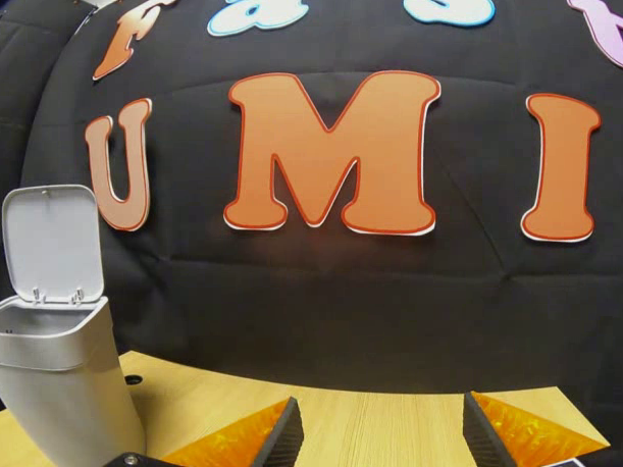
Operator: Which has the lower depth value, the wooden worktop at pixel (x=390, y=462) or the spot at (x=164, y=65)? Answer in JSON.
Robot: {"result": "wooden worktop at pixel (x=390, y=462)"}
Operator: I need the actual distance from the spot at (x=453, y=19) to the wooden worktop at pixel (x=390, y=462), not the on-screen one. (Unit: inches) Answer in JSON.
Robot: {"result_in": 34.3}
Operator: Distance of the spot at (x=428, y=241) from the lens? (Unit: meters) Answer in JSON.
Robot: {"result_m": 0.504}
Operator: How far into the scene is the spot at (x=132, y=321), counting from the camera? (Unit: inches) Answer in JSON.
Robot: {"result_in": 28.1}
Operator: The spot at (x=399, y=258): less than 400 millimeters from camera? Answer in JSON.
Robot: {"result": false}
